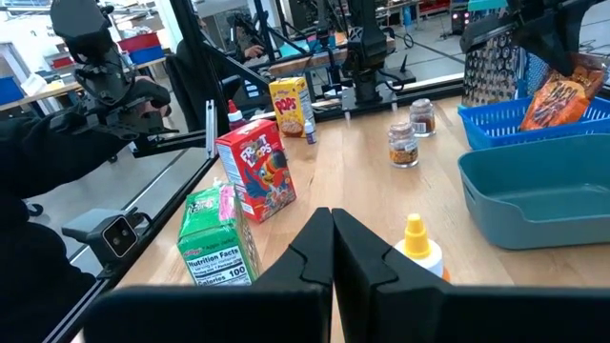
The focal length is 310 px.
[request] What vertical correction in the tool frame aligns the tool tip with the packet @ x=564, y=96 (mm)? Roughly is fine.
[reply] 9 up
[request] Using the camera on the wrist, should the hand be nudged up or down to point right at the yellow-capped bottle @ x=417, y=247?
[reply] down
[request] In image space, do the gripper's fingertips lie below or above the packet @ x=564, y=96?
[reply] below
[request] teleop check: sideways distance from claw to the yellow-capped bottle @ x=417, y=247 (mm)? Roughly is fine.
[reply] 54 to the right
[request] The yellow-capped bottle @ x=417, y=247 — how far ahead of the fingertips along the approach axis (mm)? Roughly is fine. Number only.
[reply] 53
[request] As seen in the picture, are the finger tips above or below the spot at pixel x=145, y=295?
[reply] above
